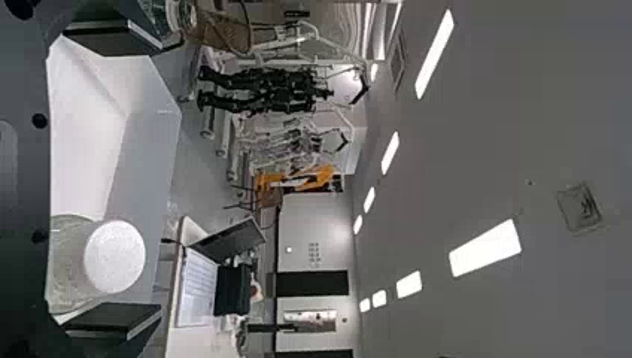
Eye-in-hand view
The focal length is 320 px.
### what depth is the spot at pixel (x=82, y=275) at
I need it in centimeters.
Roughly 17.8cm

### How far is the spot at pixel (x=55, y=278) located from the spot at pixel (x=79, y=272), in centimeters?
Roughly 1.7cm

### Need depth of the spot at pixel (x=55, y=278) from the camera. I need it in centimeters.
Roughly 18.1cm

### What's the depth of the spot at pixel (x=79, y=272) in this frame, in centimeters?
Roughly 17.8cm

